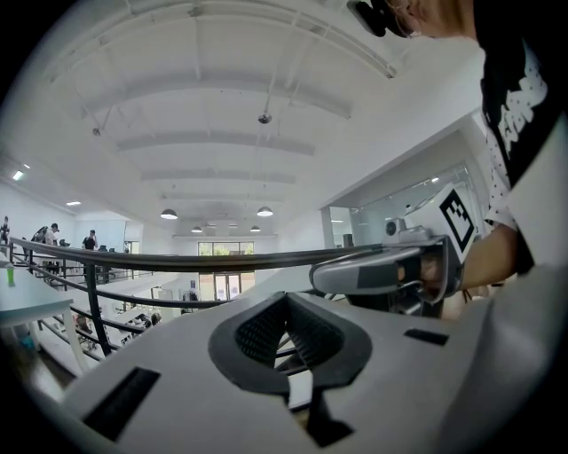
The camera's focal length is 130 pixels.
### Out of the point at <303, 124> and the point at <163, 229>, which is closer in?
The point at <303, 124>

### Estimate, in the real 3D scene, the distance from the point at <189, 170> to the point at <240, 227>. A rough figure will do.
Roughly 3.8 m

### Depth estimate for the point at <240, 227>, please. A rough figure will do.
Roughly 6.9 m

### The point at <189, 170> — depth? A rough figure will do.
Roughly 3.8 m

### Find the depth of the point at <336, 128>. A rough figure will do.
Roughly 2.7 m

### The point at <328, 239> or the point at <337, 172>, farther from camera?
The point at <328, 239>

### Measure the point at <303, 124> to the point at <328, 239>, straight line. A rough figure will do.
Roughly 3.2 m

